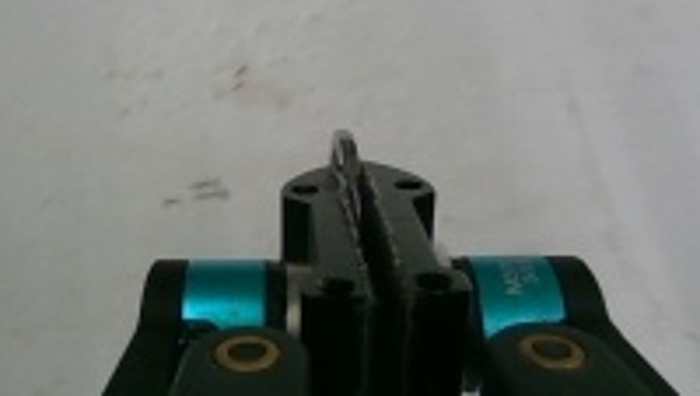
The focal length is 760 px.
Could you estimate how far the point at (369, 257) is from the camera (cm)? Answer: Around 9.6 cm.
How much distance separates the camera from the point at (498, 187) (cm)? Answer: Around 19.8 cm.
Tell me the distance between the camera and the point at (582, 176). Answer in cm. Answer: Around 20.3 cm.
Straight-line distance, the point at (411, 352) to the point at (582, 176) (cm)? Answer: Around 13.7 cm.
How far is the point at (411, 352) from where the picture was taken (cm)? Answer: Around 7.9 cm.
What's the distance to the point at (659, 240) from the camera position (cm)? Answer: Around 20.0 cm.
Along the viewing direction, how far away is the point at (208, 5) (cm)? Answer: Around 20.5 cm.
